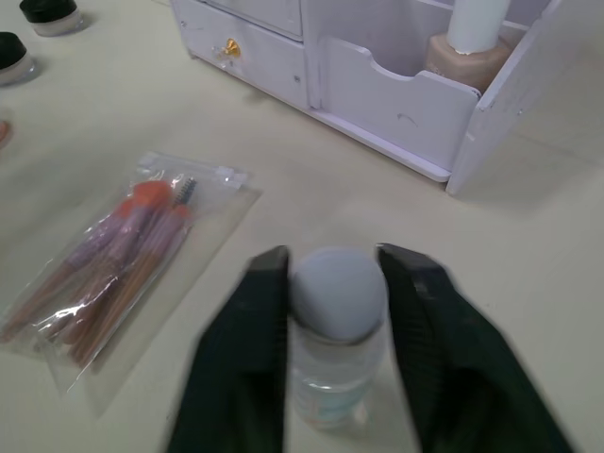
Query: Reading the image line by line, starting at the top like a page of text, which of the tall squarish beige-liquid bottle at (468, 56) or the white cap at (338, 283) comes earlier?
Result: The tall squarish beige-liquid bottle
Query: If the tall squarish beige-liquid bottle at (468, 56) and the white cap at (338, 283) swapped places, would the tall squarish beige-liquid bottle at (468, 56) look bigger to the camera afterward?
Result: Yes
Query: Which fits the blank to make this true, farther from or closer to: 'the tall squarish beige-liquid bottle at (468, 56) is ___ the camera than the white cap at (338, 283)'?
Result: Farther from
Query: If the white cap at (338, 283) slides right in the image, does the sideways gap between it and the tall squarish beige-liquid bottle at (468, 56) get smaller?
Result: Yes
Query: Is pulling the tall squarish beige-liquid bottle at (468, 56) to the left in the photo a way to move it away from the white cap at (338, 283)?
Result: No
